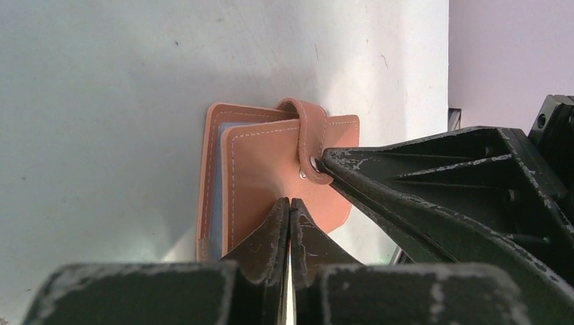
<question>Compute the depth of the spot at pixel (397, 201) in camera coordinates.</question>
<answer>13 centimetres</answer>
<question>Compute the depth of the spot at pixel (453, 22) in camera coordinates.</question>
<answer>48 centimetres</answer>
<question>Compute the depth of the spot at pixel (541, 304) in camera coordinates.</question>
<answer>8 centimetres</answer>
